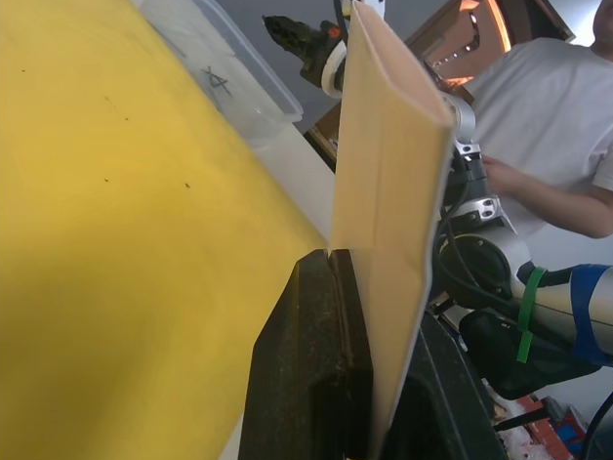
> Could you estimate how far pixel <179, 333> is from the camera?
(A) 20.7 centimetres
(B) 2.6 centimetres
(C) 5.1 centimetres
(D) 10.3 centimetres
(A) 20.7 centimetres
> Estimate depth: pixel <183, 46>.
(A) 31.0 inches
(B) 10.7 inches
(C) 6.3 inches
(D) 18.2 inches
(D) 18.2 inches
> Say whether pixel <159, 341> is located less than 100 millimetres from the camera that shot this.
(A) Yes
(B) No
(B) No
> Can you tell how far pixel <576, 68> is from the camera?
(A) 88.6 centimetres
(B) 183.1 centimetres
(A) 88.6 centimetres
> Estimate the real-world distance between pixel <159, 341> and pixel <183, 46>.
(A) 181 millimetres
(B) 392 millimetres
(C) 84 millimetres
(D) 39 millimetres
(B) 392 millimetres
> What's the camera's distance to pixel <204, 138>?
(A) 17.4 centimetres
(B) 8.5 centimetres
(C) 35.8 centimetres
(C) 35.8 centimetres
